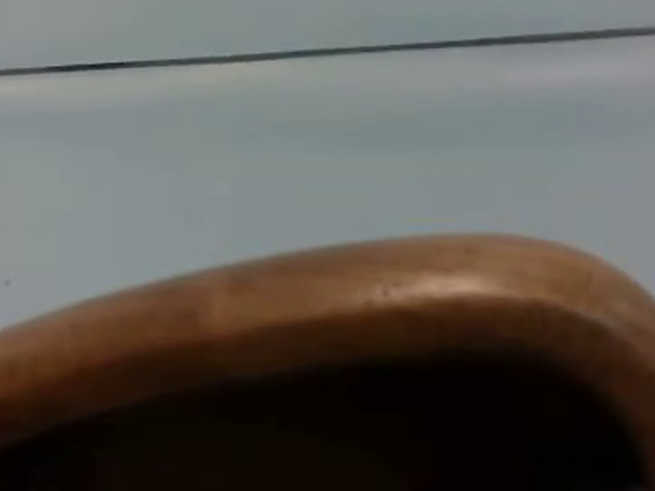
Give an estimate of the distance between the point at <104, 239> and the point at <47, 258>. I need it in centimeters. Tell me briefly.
That's roughly 3.6 centimeters.
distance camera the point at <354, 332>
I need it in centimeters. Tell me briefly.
Somewhere near 8.8 centimeters.
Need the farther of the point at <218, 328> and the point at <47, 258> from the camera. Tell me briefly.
The point at <47, 258> is further away.
